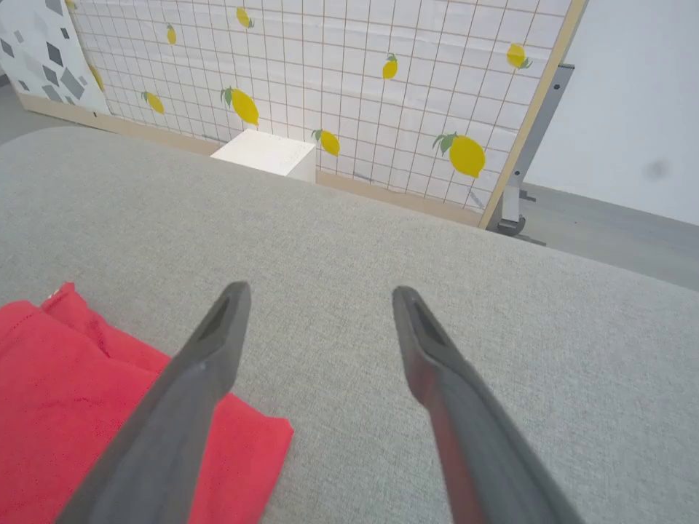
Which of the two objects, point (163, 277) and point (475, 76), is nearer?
point (163, 277)

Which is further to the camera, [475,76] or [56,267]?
[475,76]

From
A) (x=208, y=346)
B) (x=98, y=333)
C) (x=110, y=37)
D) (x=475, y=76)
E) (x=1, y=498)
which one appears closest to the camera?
(x=208, y=346)

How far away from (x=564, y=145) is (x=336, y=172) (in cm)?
57.6

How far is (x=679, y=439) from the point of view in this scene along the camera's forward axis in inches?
10.12

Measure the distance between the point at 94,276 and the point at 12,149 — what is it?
14.77 inches

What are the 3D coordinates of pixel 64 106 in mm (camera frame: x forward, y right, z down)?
(1250, -1105, -609)

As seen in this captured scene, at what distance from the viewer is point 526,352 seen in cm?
29.4

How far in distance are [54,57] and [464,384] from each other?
5.312ft

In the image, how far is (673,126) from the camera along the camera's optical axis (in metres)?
0.842

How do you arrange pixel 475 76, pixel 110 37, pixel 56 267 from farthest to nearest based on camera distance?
pixel 110 37, pixel 475 76, pixel 56 267

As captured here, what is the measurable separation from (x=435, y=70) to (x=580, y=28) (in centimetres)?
31.9

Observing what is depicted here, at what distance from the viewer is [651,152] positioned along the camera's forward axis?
34.99 inches

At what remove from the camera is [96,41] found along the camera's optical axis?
0.989m

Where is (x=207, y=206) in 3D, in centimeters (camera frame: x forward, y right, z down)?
(38.9, -15.9, -6.3)

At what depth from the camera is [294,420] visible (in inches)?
9.30

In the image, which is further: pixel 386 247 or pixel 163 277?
pixel 386 247

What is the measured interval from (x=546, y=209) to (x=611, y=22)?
471 mm

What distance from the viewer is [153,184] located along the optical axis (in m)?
0.411

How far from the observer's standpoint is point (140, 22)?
0.898 meters

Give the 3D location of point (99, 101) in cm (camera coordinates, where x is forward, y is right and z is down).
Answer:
(115.7, -88.1, -57.1)

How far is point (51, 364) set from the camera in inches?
8.12

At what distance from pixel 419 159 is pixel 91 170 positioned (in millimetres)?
705
